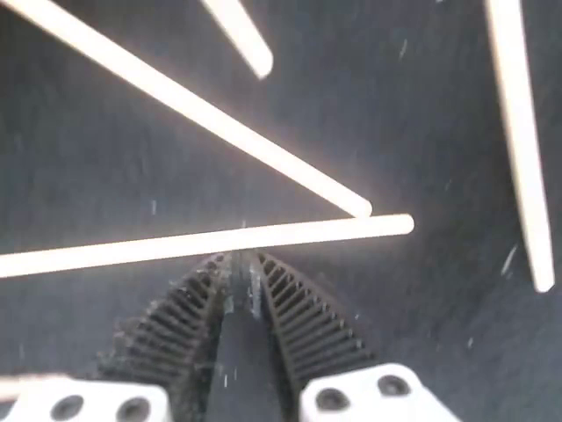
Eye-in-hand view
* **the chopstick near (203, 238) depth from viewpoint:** 11.7 centimeters.
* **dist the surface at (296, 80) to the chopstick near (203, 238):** 5.2 centimeters.
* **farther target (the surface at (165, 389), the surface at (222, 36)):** The surface at (222, 36).
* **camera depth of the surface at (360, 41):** 10.6 centimeters.
